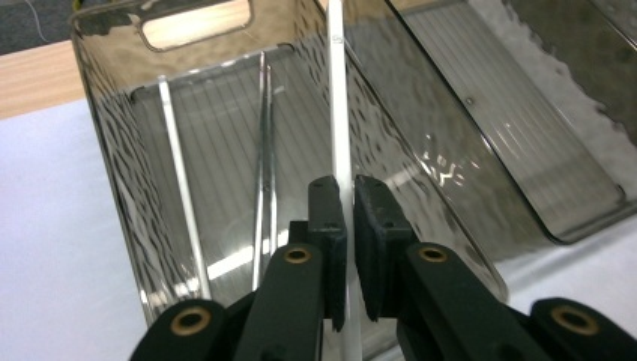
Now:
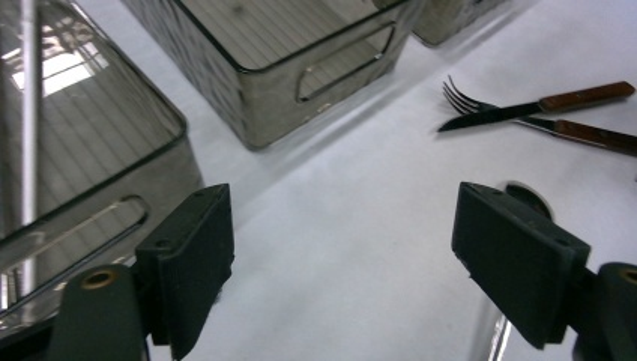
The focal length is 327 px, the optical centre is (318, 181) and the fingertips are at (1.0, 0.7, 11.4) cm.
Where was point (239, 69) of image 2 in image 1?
[549, 237]
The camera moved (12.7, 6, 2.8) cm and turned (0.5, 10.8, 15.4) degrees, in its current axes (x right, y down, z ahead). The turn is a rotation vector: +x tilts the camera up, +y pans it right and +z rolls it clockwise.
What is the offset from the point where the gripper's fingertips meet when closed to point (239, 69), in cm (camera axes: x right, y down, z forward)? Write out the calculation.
In image 1: (549, 237)
Lens distortion: small
Without the rotation = (549, 237) rotated by (-0.5, -10.8, -15.4) degrees = (473, 185)
Shift in x = 473 - 239 = 234 px
Pixels from centre = 473 - 318 = 155 px
Depth = (focal length * move right - pixels from centre * move ahead) / shift = (327 * 12.7 - 155 * 2.8) / 234 = (4152.9 - 434) / 234 = 3718.9 / 234 = 15.9 cm
Right of the camera = (x - centre x) * depth / focal length = (239 - 318) * 15.9 / 327 = -3.8 cm
Down from the camera = (y - centre y) * depth / focal length = (69 - 181) * 15.9 / 327 = -5.4 cm
Offset = (right, down, depth) - fingertips = (-3.8, -5.4, 15.9) - (1.0, 0.7, 11.4) = (-4.8, -6.1, 4.5) cm
Between the fingers? no
